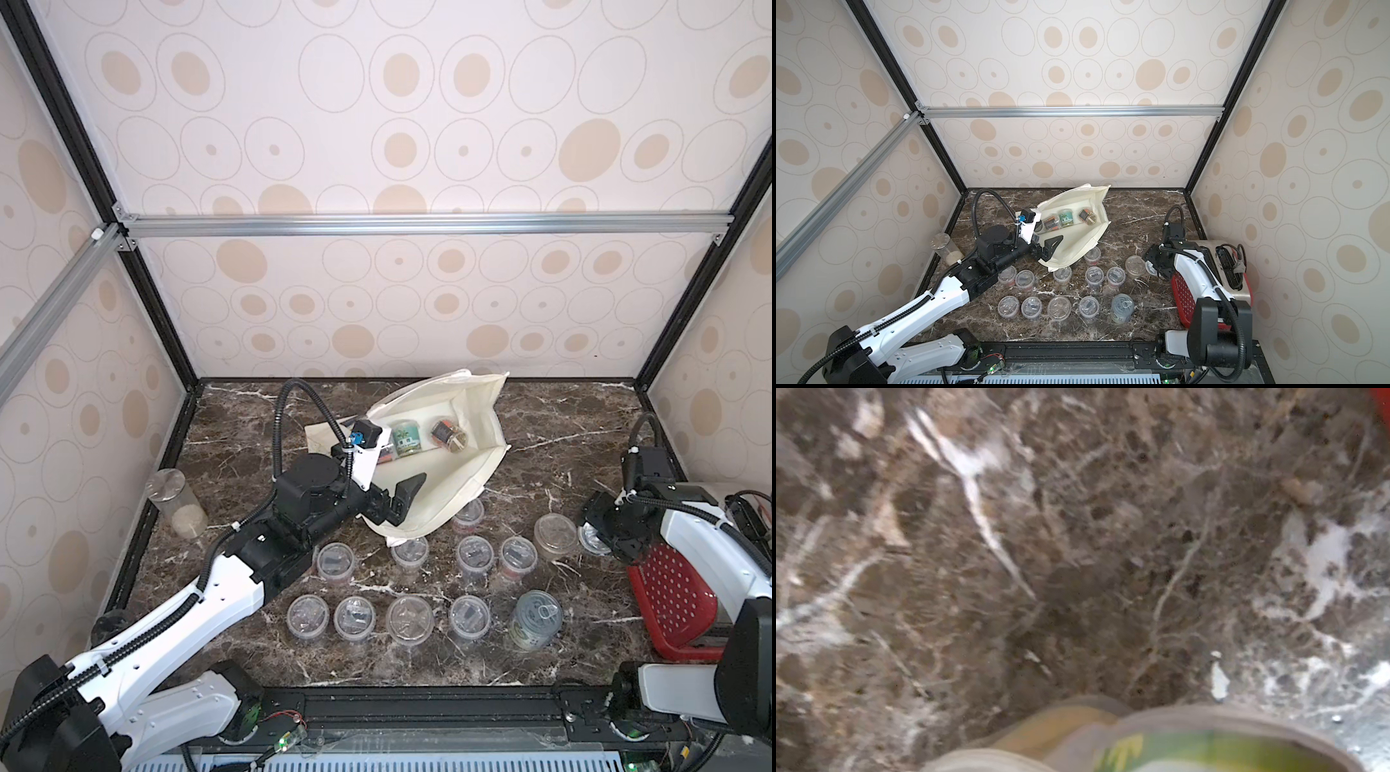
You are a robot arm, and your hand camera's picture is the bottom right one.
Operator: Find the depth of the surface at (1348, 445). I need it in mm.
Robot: approximately 124 mm
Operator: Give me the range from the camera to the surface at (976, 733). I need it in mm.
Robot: approximately 205 mm
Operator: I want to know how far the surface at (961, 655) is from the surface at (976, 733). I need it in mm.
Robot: approximately 30 mm
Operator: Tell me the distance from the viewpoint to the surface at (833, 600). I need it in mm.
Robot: approximately 223 mm
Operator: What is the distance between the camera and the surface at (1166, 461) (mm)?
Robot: approximately 149 mm
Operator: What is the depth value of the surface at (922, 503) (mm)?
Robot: approximately 193 mm
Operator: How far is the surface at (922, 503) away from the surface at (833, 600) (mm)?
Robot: approximately 60 mm
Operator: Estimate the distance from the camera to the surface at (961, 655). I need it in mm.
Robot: approximately 200 mm
